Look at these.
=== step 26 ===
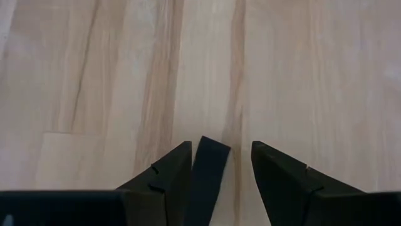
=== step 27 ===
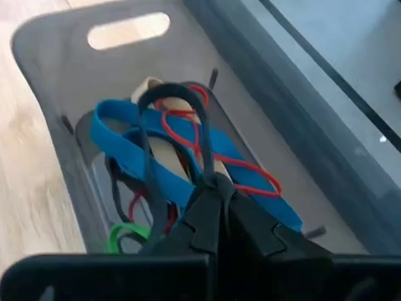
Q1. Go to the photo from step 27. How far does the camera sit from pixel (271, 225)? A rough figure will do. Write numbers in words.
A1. seven centimetres

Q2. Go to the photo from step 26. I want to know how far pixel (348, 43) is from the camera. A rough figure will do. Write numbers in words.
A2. fourteen centimetres

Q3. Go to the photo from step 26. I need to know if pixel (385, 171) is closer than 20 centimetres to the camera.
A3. yes

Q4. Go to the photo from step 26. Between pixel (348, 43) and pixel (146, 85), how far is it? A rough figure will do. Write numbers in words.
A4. fifteen centimetres

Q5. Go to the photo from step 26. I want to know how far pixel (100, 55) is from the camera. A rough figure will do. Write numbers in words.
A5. fifteen centimetres

